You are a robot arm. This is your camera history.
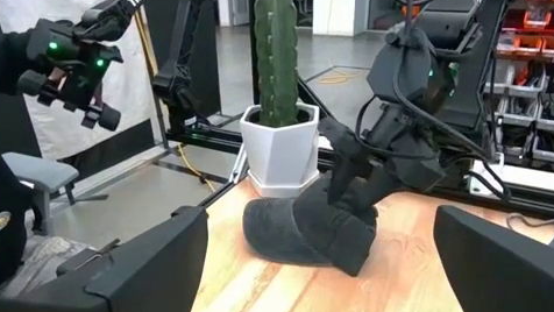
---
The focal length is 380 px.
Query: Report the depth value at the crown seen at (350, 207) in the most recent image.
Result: 0.51 m
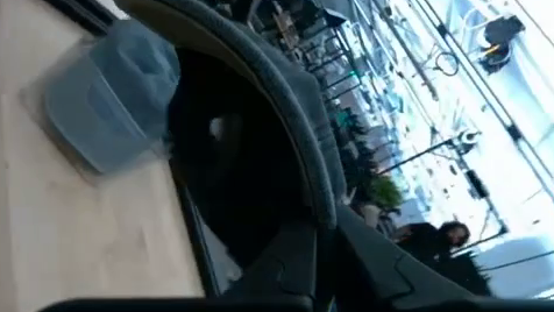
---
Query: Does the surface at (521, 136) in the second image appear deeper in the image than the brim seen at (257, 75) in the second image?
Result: yes
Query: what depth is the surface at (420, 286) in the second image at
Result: 0.06 m
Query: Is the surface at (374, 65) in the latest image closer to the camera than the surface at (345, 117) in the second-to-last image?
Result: no
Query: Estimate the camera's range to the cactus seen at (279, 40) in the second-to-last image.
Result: 0.59 m
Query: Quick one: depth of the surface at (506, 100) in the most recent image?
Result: 4.90 m
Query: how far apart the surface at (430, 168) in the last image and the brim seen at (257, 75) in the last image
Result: 5.50 m
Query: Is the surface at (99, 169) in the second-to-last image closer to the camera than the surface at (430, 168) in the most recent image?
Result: yes
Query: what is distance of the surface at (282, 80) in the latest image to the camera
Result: 0.09 m
